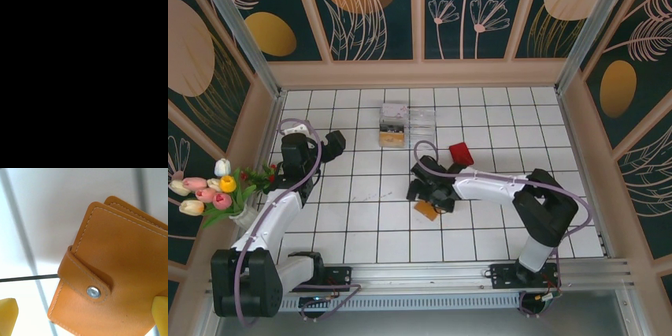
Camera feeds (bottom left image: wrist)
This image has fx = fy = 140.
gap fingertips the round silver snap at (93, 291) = 1 centimetre.
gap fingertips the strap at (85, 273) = 2 centimetres.
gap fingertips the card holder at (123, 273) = 3 centimetres.
